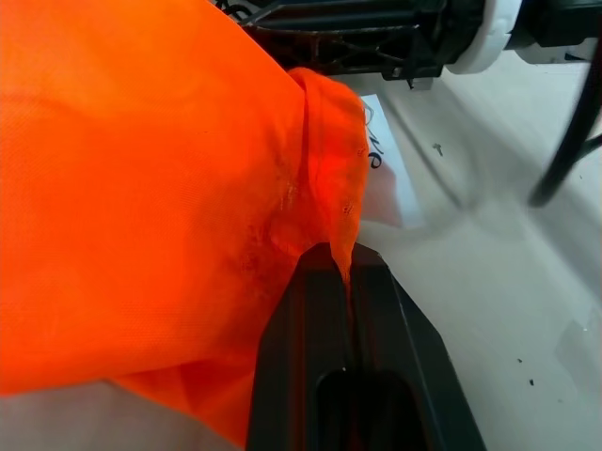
The point at (277, 84) has a depth from the camera of 110mm.
In camera coordinates, the point at (403, 144) has a depth of 171mm.
Of the point at (500, 360) and the point at (419, 178), the more remote from the camera is the point at (419, 178).
